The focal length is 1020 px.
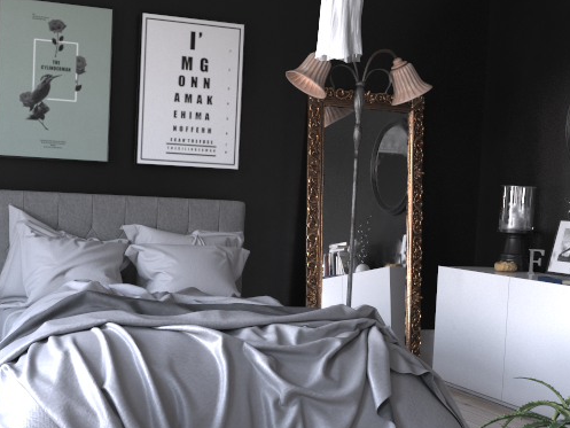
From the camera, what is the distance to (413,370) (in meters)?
5.08

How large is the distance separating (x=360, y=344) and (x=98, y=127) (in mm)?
2961

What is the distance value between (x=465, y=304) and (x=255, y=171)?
183 centimetres

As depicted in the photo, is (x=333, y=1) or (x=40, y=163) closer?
(x=333, y=1)

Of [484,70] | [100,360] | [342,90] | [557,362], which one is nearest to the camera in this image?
[100,360]

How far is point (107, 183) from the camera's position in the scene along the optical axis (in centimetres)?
721

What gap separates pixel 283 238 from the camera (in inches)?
304

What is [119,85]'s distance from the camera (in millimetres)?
7227

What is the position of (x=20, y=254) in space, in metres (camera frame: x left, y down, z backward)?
(1.73, 0.26, -6.64)

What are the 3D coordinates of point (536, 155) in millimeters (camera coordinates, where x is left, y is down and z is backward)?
(-1884, -436, -7658)

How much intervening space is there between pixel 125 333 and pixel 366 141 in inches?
144

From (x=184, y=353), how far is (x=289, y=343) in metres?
0.56

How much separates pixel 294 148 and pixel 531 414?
17.7 feet

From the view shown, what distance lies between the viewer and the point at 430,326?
823 cm

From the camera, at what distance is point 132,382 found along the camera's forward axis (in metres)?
4.48

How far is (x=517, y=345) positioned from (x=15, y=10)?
402cm

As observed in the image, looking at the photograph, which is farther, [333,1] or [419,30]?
[419,30]

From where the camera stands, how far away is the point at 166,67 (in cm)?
730

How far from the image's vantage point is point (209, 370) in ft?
15.3

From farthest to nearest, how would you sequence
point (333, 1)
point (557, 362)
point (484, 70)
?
point (484, 70) > point (557, 362) > point (333, 1)

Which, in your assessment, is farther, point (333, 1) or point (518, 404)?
point (518, 404)

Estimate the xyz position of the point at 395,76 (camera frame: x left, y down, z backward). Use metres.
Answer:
(-0.78, -0.97, -7.27)

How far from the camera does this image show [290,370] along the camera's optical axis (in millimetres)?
4818
